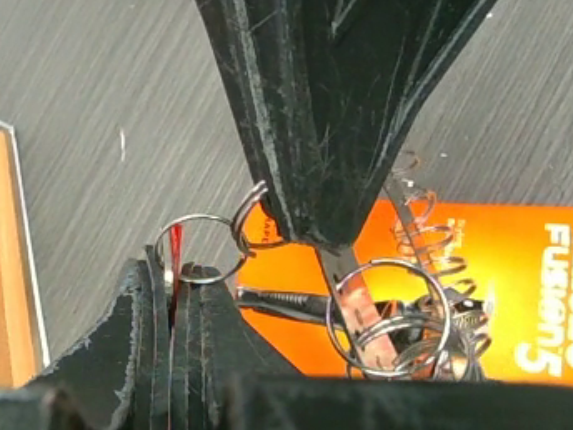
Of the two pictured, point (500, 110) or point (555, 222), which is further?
point (500, 110)

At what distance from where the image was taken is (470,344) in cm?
29.5

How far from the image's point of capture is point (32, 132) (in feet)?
1.58

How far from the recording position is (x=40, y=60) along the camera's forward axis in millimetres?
502

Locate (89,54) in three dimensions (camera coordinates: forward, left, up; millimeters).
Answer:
(480, 150, 123)

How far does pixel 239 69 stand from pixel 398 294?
0.23 meters

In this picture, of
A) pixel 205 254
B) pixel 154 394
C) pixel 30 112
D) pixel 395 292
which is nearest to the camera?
pixel 154 394

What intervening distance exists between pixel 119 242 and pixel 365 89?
0.34 metres

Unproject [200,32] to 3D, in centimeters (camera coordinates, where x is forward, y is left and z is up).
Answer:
(43.9, 5.8, 12.4)

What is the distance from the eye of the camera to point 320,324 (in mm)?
330

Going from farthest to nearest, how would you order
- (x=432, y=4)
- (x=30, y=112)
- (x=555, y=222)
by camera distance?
1. (x=30, y=112)
2. (x=555, y=222)
3. (x=432, y=4)

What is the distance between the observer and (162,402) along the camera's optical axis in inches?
3.20

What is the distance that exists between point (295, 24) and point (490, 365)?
239 mm

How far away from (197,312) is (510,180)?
0.26 meters

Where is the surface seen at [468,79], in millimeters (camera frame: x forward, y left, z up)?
(355, -94, 71)

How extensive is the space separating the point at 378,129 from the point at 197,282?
0.143ft

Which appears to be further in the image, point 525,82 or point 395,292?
point 525,82

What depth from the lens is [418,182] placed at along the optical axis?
0.35m

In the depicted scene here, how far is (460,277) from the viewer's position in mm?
309

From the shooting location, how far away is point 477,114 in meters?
0.35

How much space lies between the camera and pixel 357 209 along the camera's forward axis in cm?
11.5

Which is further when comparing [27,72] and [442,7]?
[27,72]

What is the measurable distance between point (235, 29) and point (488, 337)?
23.4 cm
